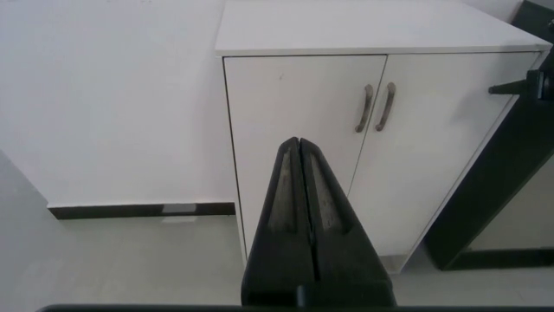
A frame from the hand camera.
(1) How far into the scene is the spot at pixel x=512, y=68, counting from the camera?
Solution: 50.4 cm.
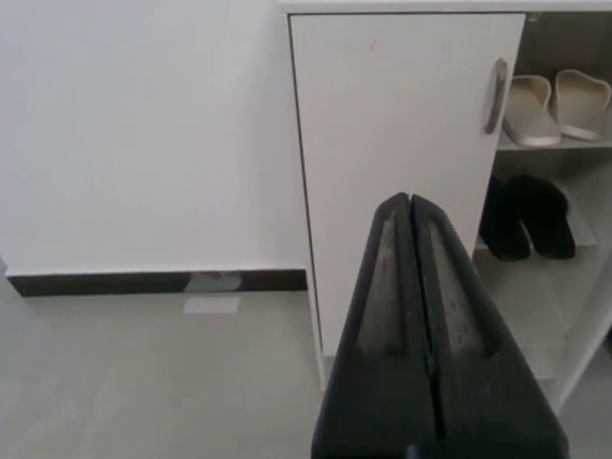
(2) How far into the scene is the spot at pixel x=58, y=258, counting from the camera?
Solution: 114.3 cm.
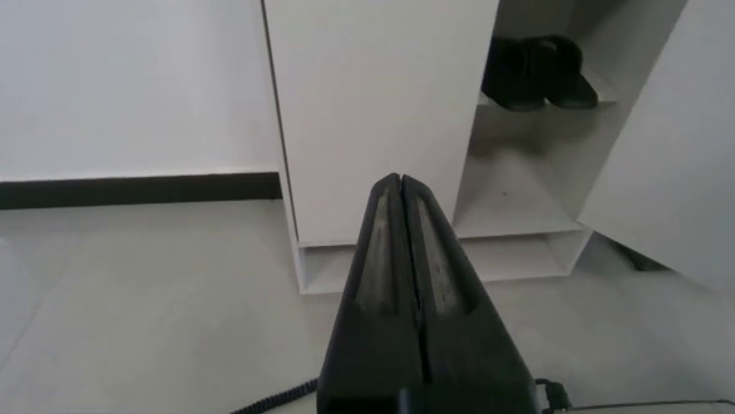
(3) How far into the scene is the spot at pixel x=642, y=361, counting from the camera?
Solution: 69.7 cm.
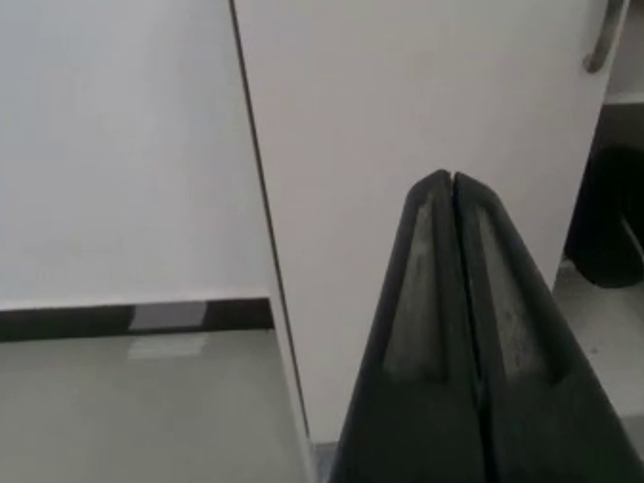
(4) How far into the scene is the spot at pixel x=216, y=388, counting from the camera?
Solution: 95.3 cm.
